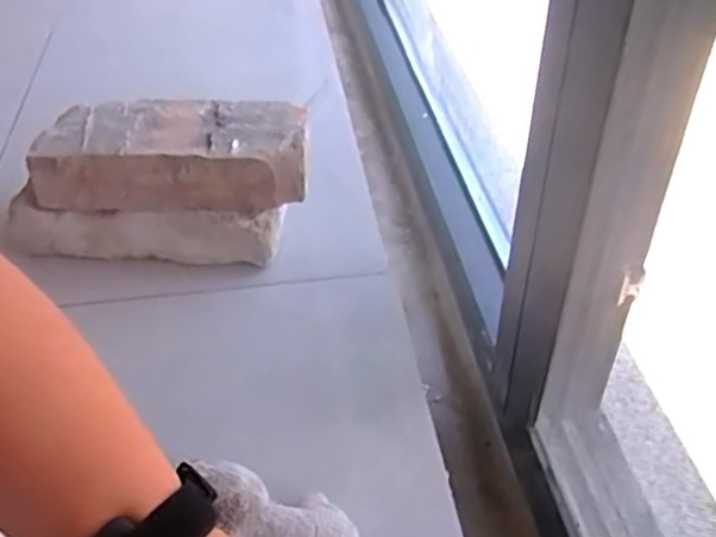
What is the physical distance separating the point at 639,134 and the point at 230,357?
0.375 meters

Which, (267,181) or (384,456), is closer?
(384,456)

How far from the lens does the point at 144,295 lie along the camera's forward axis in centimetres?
67.0

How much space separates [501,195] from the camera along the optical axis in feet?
3.408

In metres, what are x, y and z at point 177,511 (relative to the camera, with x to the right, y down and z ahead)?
(-0.071, 0.096, 0.292)

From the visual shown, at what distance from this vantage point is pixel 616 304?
0.584 meters

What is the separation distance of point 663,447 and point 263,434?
40.2 cm

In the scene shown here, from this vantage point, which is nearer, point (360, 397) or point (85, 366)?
point (85, 366)

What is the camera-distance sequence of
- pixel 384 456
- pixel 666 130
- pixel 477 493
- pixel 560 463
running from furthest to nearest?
1. pixel 477 493
2. pixel 560 463
3. pixel 384 456
4. pixel 666 130

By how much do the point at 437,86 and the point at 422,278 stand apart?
462 mm

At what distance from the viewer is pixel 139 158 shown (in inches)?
24.89

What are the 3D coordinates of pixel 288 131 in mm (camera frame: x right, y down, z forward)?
(-62, -123, 660)

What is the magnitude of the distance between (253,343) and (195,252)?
4.12 inches

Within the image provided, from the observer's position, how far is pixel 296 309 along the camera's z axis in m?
0.664

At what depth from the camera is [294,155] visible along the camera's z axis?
0.646m

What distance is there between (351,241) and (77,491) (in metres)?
0.473

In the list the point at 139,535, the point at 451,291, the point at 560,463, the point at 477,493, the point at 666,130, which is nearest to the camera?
the point at 139,535

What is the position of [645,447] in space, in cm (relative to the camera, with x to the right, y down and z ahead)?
(28.2, 17.6, 71.1)

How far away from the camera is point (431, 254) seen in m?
0.941

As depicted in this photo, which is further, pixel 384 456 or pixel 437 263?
pixel 437 263

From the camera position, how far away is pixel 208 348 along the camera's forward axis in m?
0.631

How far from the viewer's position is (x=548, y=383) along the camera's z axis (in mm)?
594

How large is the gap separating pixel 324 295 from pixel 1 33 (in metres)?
0.964
